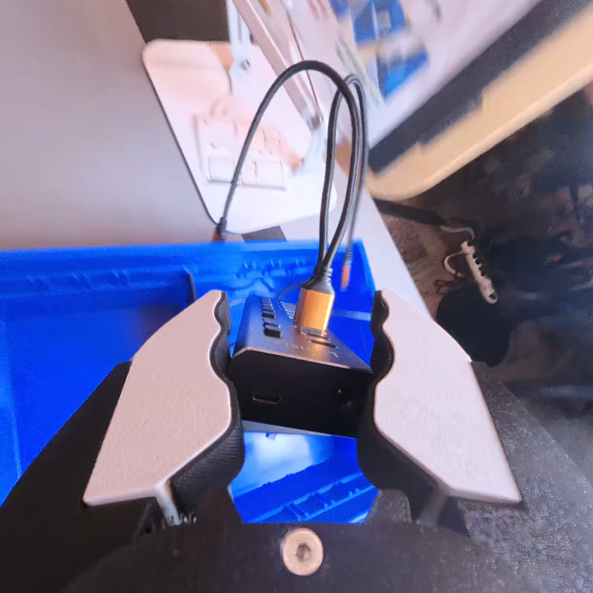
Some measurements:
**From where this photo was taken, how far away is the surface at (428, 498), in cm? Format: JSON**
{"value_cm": 6.1}

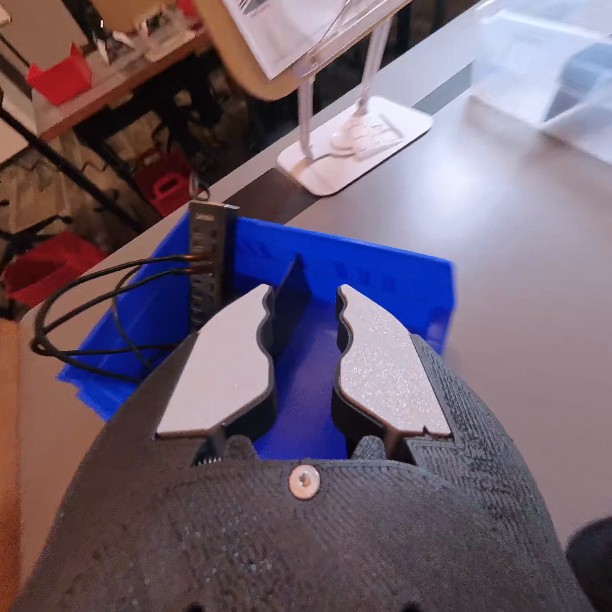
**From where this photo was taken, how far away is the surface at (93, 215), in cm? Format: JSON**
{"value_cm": 204.9}

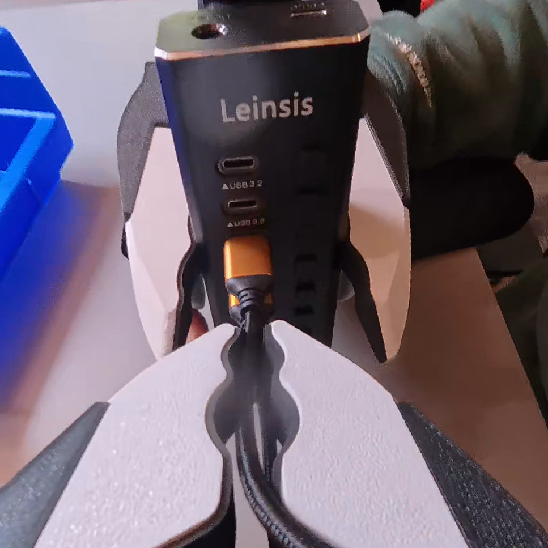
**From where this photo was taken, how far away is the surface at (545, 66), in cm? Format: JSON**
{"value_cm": 33.1}

